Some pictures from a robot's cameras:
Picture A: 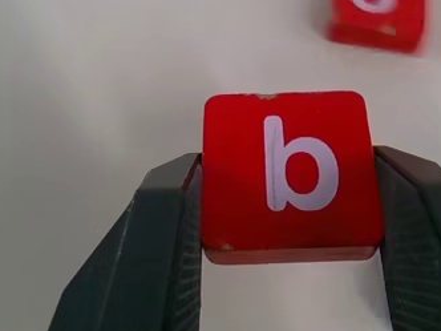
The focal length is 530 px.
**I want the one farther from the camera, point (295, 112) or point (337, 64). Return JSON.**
{"answer": "point (337, 64)"}

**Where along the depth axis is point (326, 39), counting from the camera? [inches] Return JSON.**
{"answer_in": 7}

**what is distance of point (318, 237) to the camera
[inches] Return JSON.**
{"answer_in": 4}

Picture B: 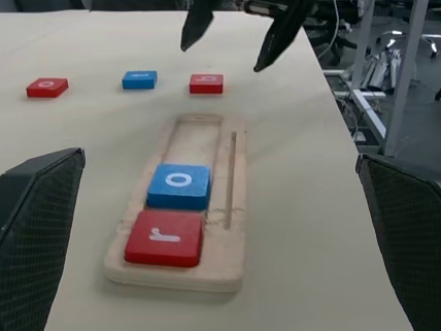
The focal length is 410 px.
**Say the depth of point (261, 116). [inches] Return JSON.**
{"answer_in": 13}

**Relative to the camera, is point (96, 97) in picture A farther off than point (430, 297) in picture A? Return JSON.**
{"answer": true}

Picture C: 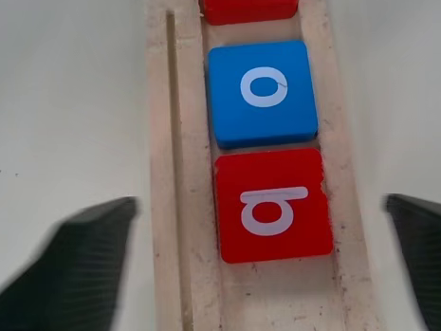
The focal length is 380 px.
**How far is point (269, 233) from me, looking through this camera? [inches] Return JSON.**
{"answer_in": 4}

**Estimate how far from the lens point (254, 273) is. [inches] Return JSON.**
{"answer_in": 4}

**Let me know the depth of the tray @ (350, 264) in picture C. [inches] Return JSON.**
{"answer_in": 4}

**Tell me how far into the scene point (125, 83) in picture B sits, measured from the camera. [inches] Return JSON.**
{"answer_in": 15}

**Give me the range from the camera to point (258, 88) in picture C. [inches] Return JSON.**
{"answer_in": 4}

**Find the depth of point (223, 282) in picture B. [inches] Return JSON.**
{"answer_in": 7}

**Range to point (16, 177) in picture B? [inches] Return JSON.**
{"answer_in": 3}

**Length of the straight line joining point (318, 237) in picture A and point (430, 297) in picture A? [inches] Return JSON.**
{"answer_in": 1}

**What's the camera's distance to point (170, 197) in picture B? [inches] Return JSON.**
{"answer_in": 8}

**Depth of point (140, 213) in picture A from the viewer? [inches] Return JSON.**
{"answer_in": 3}

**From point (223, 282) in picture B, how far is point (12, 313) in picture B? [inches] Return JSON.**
{"answer_in": 5}

